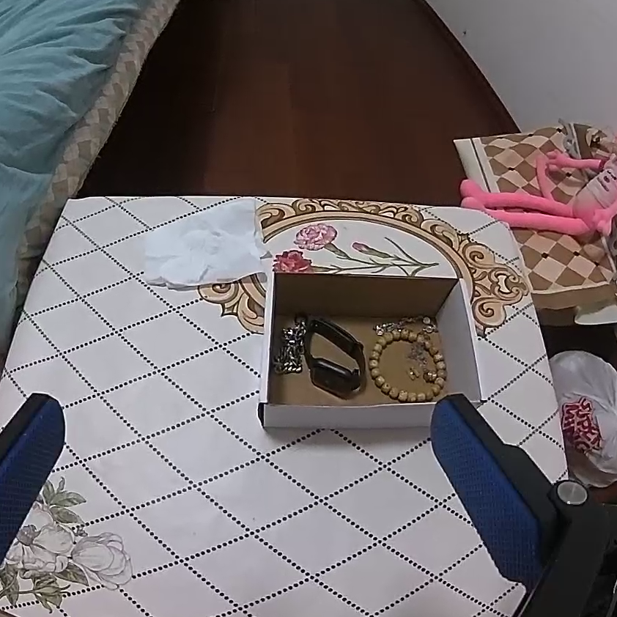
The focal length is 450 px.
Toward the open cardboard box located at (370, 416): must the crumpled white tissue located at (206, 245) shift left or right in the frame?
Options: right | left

right

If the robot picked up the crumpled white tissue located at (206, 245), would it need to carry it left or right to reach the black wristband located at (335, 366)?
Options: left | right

right

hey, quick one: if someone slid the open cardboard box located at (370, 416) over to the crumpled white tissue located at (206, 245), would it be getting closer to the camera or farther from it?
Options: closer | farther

farther

